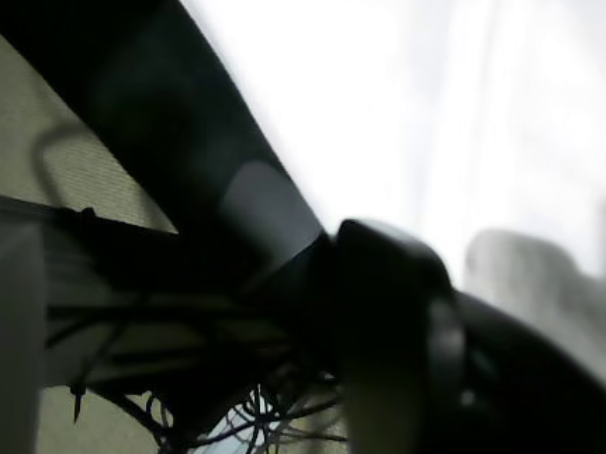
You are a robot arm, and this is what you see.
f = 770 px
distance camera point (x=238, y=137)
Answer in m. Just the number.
0.25

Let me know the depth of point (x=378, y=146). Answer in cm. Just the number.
23

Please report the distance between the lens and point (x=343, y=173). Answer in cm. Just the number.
24

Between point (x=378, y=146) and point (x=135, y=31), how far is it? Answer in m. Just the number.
0.10

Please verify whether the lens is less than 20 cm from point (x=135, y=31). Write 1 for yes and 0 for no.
0

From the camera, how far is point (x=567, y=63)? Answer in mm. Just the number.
224

